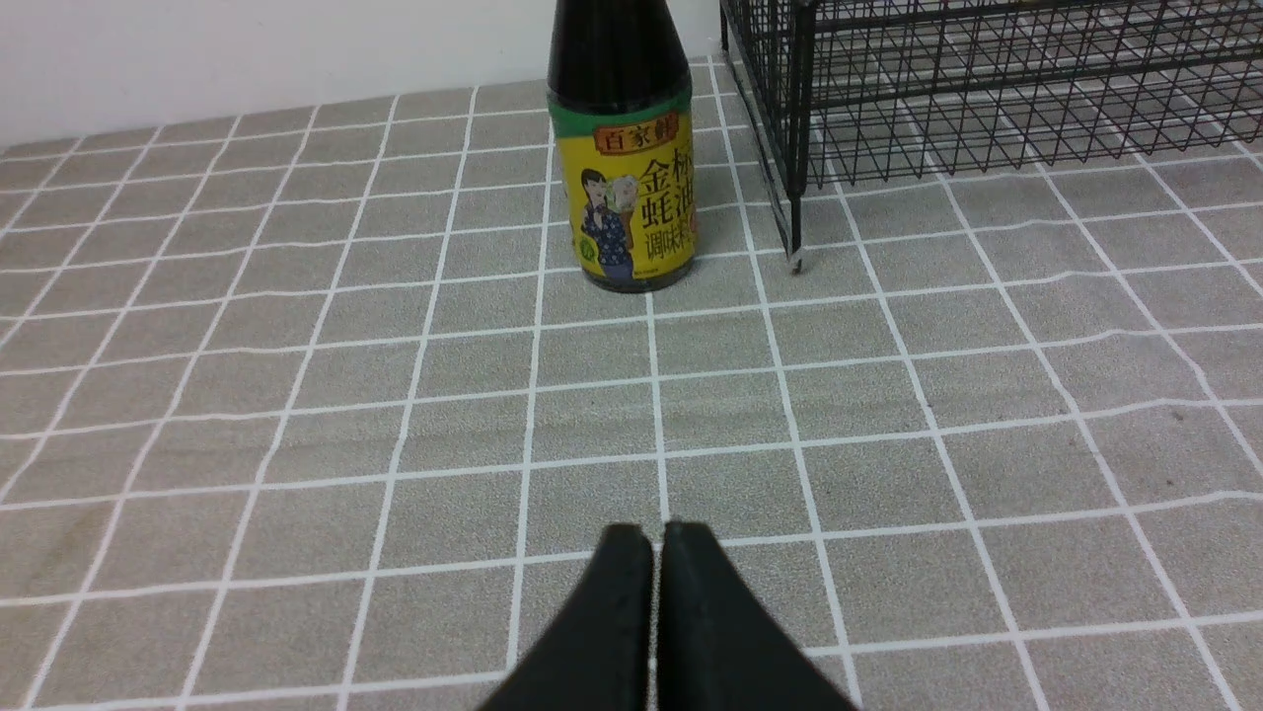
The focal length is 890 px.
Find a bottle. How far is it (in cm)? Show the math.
Pixel: (620, 80)
Opposite edges: (557, 148), (691, 142)
Apparent span = sqrt((691 - 557)**2 + (148 - 142)**2) = 134 px
Actual span ~ 5.4 cm
Distance from the camera = focal length * actual span / apparent span = 890 * 5.4 / 134 = 35.9 cm
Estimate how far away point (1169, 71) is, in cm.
49.8
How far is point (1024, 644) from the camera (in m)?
0.255
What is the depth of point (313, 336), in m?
0.386
